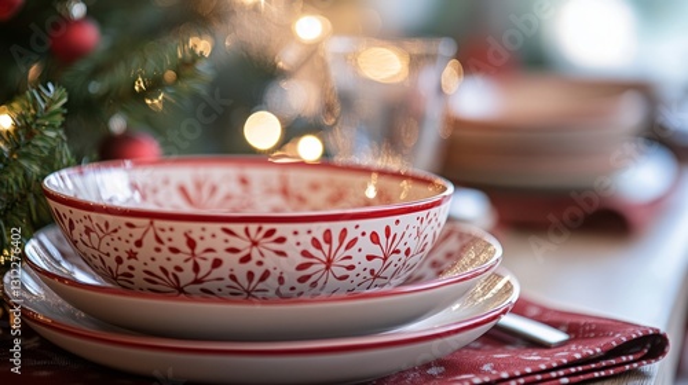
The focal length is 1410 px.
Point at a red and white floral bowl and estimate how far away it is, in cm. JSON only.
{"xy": [249, 223], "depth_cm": 60.7}
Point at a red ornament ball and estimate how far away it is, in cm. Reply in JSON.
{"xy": [130, 146], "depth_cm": 83.5}
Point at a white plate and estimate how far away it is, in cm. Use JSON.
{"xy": [270, 314], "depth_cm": 59.3}
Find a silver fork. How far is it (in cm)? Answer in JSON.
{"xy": [531, 330], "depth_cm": 71.5}
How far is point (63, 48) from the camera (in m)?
0.84
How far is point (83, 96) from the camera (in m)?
0.90
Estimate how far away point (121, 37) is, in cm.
99.2
